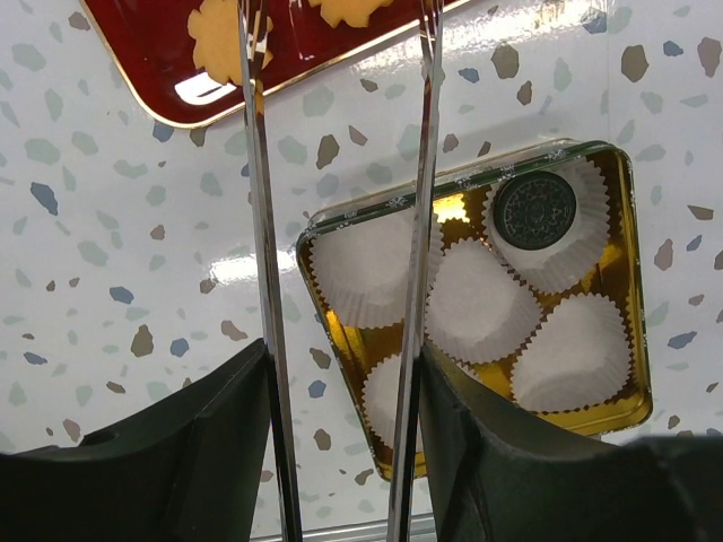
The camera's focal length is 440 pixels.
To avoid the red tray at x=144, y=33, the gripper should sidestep right.
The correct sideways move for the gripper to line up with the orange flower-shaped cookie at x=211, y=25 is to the left.
